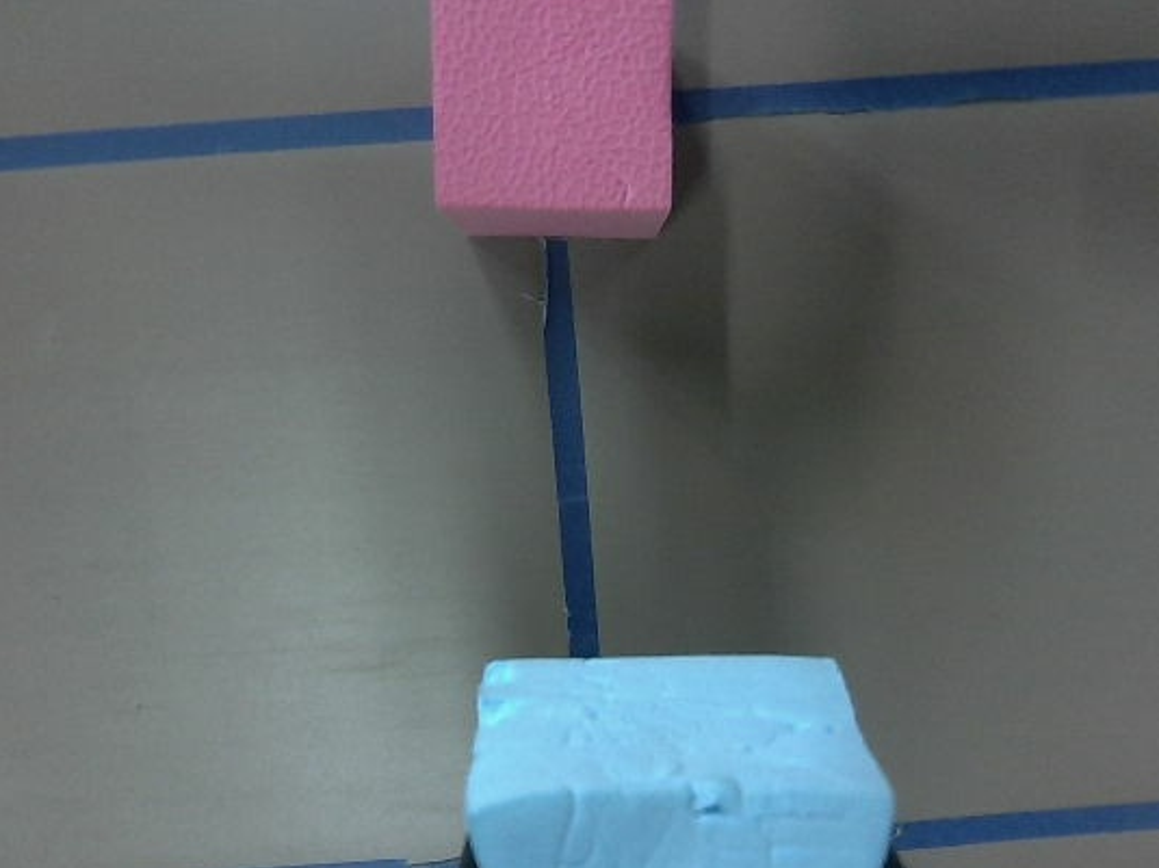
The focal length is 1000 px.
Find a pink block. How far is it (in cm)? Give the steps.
Position in the image: (553, 63)
Edge pixels: (434, 107), (670, 107)
Apparent span = 670 - 434 = 236 px
True span ≈ 5.8 cm
Depth = focal length × true span / apparent span = 1000 × 5.8 / 236 = 24.6 cm
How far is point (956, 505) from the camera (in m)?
0.32
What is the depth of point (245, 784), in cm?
33.2
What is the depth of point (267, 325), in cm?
31.1
